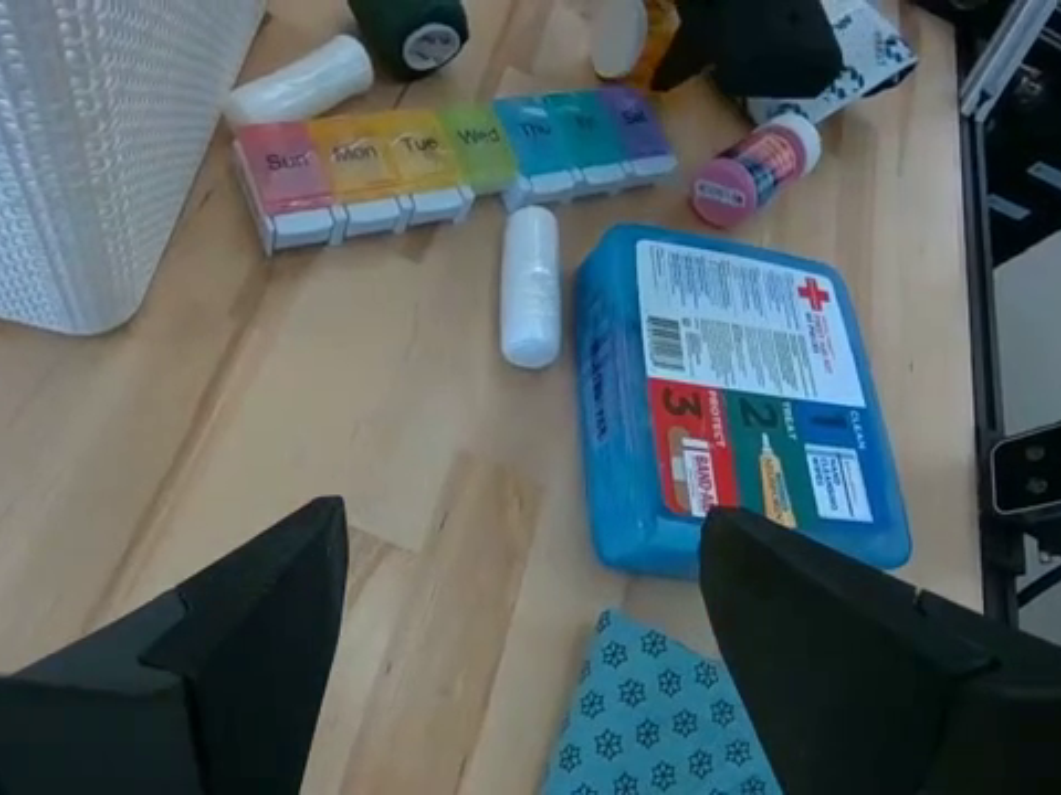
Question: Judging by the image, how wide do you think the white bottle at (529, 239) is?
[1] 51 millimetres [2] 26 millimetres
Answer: [2]

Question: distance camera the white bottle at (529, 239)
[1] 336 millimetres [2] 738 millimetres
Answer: [1]

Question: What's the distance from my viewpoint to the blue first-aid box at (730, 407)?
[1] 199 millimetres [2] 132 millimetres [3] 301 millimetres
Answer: [3]

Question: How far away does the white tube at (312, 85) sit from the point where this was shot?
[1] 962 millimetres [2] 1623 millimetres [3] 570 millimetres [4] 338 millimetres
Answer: [4]

